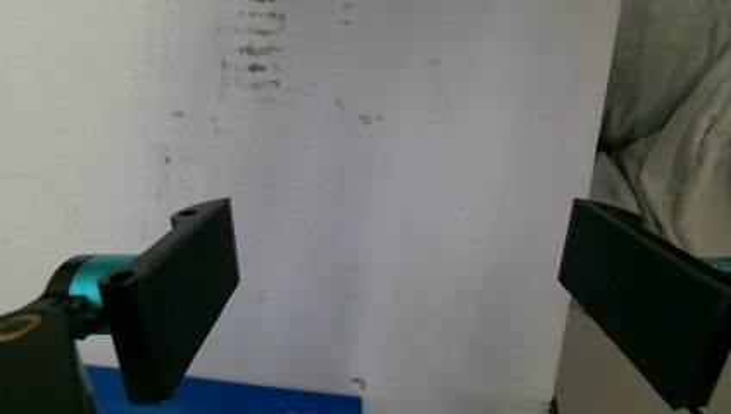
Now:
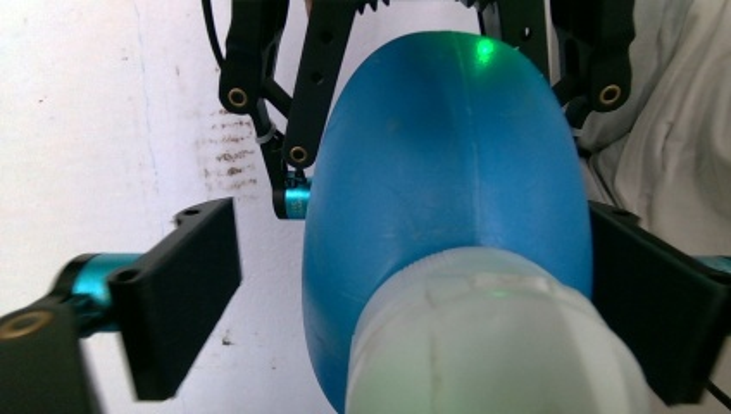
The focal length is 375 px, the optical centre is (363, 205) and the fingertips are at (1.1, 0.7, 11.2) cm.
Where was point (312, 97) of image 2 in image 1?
out of view
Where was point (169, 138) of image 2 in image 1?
[189, 18]
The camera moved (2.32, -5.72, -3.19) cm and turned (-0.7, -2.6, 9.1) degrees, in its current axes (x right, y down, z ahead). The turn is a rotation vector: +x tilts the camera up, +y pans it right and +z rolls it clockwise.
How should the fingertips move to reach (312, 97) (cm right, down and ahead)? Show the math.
Same point in image 1: out of view, so can't triangulate
Depth: about 12.6 cm
Right of the camera = (x - centre x) * depth / focal length = (312 - 363) * 12.6 / 375 = -1.7 cm
Down from the camera = (y - centre y) * depth / focal length = (97 - 205) * 12.6 / 375 = -3.6 cm
From the fingertips = (right, down, depth) - fingertips = (-1.7, -3.6, 12.6) - (1.1, 0.7, 11.2) = (-2.8, -4.3, 1.4) cm
Would the fingertips close on that exact spot? no
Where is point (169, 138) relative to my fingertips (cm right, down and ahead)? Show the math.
Same point in image 1: (189, 18)
Lens distortion: small
With the camera's turn undone = (189, 18) rotated by (0.7, 2.6, -9.1) degrees = (181, 44)
Shift in y = 44 - 138 = -94 px
Pixels from centre = 44 - 205 = -161 px
Depth = (focal length * move down - pixels from centre * move ahead) / shift = (375 * (-5.72) - (-161) * (-3.19)) / (-94) = (-2145 - 513.59) / (-94) = -2658.59 / (-94) = 28.3 cm
Right of the camera = (x - centre x) * depth / focal length = (169 - 363) * 28.3 / 375 = -14.6 cm
Down from the camera = (y - centre y) * depth / focal length = (138 - 205) * 28.3 / 375 = -5.1 cm
From the fingertips = (right, down, depth) - fingertips = (-14.6, -5.1, 28.3) - (1.1, 0.7, 11.2) = (-15.7, -5.8, 17.1) cm
Would the fingertips close on that exact spot? no
